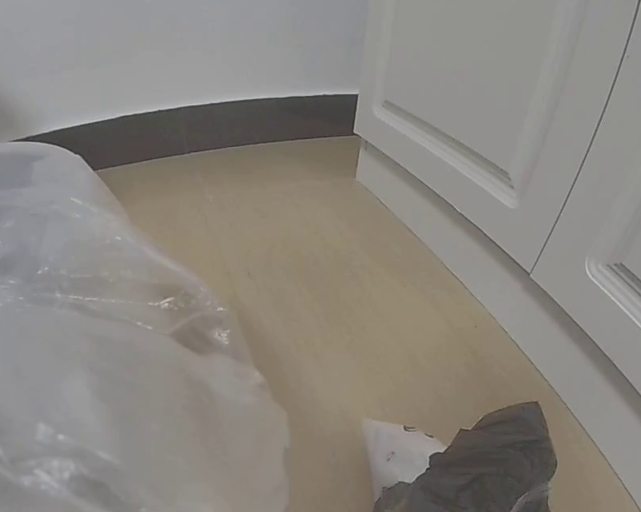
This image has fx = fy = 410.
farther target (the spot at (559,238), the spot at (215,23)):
spot at (215,23)
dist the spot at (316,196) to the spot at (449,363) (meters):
0.373
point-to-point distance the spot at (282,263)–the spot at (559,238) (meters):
0.319
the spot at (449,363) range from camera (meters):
0.428
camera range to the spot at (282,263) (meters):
0.537
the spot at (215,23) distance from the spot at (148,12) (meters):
0.119
